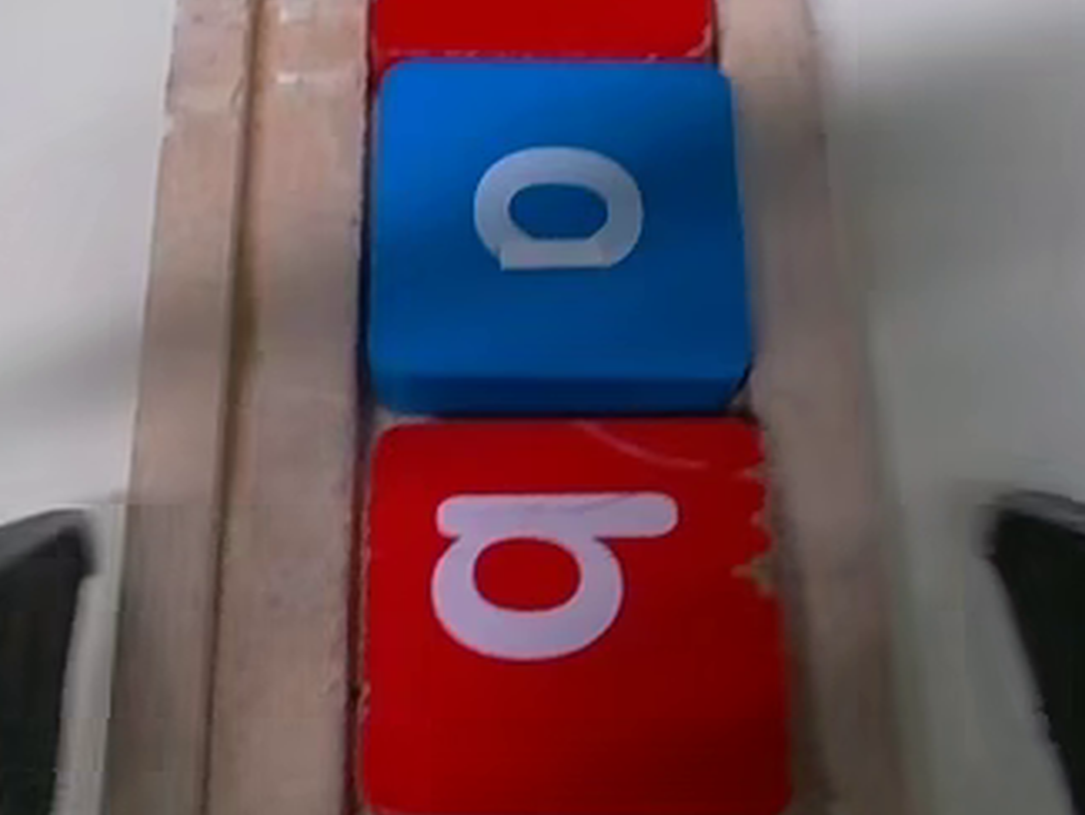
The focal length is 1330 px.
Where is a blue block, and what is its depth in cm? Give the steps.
Position in the image: (559, 275)
Endpoints: (372, 237), (742, 237)
Span in pixels = 742 - 372 = 370 px
Real span: about 3.1 cm
Distance from the camera = focal length * real span / span in pixels = 1330 * 3.1 / 370 = 11.1 cm
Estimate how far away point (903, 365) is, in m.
0.11
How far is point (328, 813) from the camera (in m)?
0.10
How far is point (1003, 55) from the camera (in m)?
0.13
